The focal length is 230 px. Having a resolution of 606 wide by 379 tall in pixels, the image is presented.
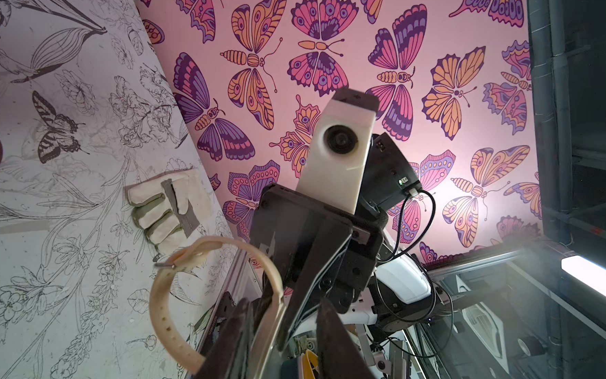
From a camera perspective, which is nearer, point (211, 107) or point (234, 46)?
point (234, 46)

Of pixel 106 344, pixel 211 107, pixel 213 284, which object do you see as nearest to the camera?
pixel 106 344

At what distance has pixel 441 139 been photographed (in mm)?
678

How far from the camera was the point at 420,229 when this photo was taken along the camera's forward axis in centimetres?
77.0

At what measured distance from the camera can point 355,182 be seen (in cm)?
17.1

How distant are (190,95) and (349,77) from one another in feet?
1.485

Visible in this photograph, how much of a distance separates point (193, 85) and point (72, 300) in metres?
0.552

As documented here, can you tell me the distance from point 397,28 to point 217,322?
79.1 cm

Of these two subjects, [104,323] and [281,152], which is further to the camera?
[281,152]

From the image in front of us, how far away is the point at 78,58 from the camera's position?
34.2 centimetres

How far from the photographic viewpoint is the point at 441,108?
653 mm

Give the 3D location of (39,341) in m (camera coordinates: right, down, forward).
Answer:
(-0.267, 0.144, 0.220)

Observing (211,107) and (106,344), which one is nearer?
(106,344)

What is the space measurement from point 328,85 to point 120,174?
0.522 metres

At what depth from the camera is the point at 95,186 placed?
31.8 centimetres

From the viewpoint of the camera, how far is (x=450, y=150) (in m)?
0.686

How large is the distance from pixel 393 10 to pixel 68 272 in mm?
790

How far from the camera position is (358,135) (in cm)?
14.7

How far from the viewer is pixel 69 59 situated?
325 mm

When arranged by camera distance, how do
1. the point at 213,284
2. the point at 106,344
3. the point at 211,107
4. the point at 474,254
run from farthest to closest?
the point at 474,254 > the point at 211,107 > the point at 213,284 > the point at 106,344

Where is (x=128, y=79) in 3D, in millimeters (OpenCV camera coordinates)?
(-363, -215, 446)

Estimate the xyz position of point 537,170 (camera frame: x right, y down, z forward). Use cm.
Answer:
(65.6, -5.2, 70.0)

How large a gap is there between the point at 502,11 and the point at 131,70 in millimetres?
876
